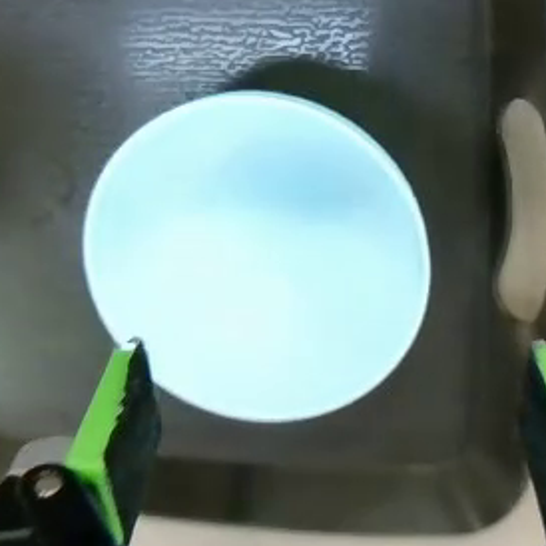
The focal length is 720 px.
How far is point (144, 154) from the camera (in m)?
0.219
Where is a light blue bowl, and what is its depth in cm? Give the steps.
Location: (258, 252)
Edge pixels: (135, 131), (383, 379)
Size in the image = √((383 - 135)² + (379 - 131)²) = 351 px
Real size ≈ 11.3 cm
Distance from the camera = focal length · real size / size in the image = 720 · 11.3 / 351 = 23.2 cm
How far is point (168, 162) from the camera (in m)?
0.220
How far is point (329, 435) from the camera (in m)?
0.306
